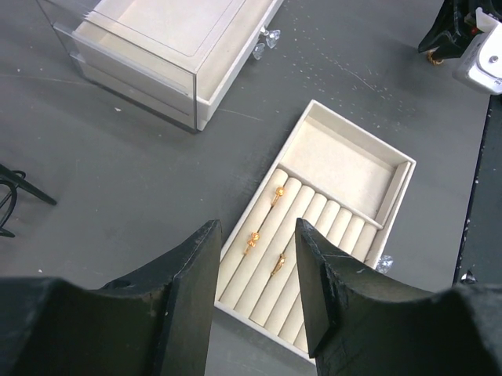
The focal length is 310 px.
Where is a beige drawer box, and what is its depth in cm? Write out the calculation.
Position in the image: (335, 176)
Edge pixels: (256, 329), (372, 134)
Size in the image = √((372 - 256)² + (329 - 134)²) = 227 px
True size ≈ 22.7 cm
Distance = focal length × true size / size in the image = 310 × 22.7 / 227 = 31.0 cm
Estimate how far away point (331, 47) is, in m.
0.389
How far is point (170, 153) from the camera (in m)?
0.314
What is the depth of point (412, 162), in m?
0.326
